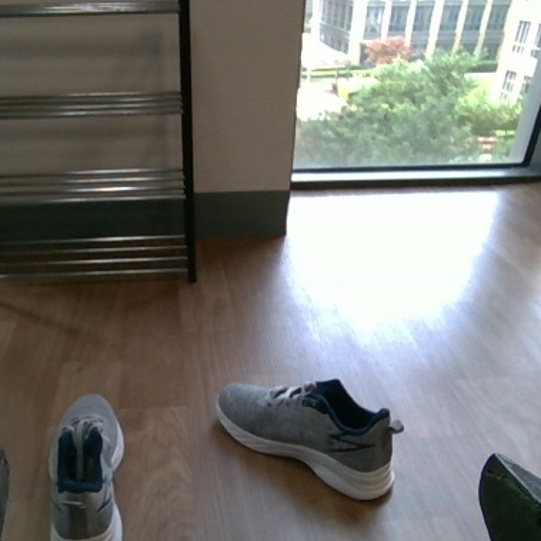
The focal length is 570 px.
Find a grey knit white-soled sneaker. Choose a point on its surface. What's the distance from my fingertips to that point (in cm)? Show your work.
Where the fingertips would meet: at (243, 468), depth: about 10.0 cm
Grey knit white-soled sneaker: at (310, 423), depth: about 72.8 cm
Forward = object depth - fingertip depth = 72.8 - 10.0 = 62.8 cm
Right of the fingertips: about 13.5 cm
Down from the fingertips: about 8.3 cm
Total distance = sqrt(forward^2 + right^2 + down^2) = sqrt(62.8^2 + 13.5^2 + 8.3^2) = 64.8 cm
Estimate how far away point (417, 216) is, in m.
1.59
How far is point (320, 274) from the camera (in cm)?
128.6
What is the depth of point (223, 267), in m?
1.32
